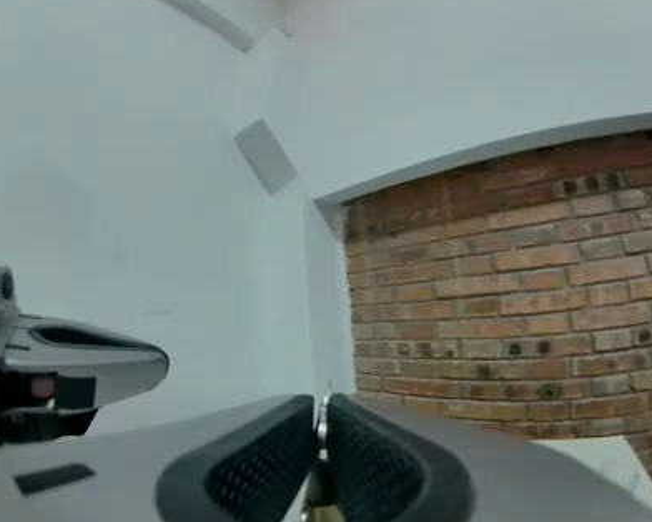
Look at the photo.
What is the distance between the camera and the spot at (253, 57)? 85.4 cm
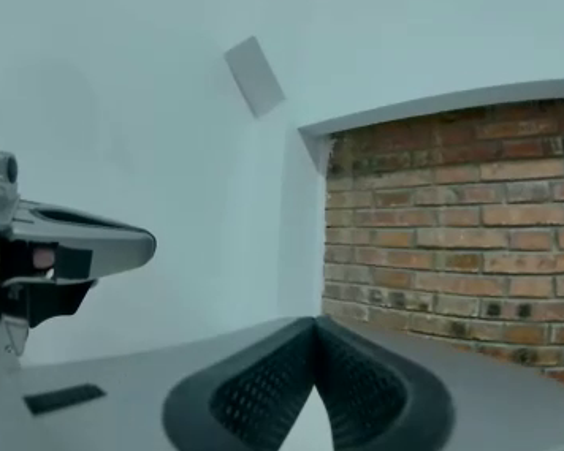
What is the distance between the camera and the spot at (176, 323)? 59.8 cm
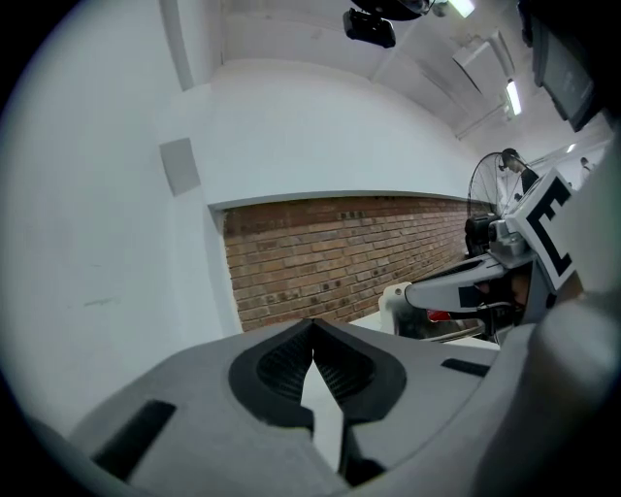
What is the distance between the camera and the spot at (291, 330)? 9.0 cm
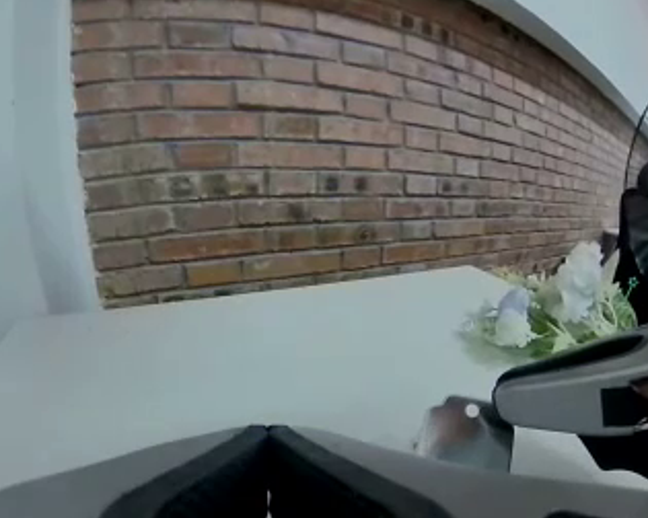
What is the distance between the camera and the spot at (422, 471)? 7.1 cm
